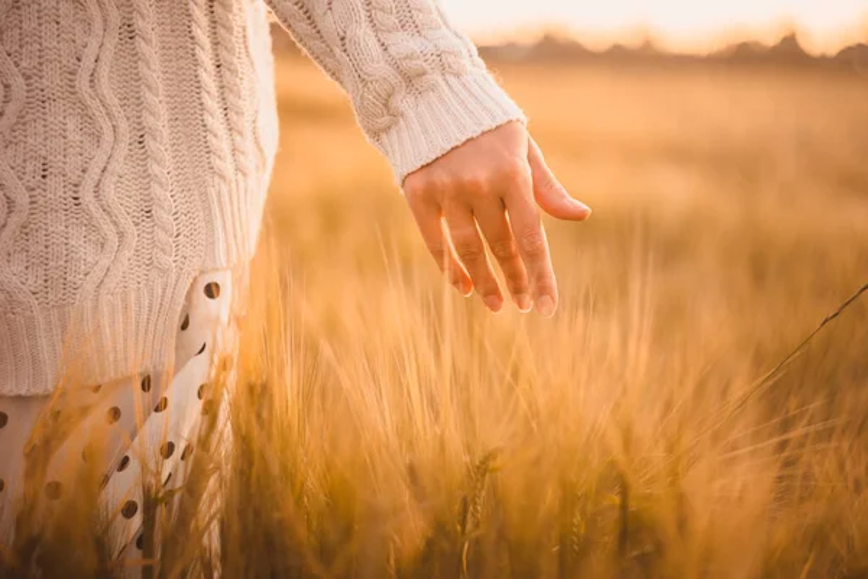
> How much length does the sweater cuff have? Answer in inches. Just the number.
3.9
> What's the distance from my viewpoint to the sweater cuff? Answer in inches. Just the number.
34.6
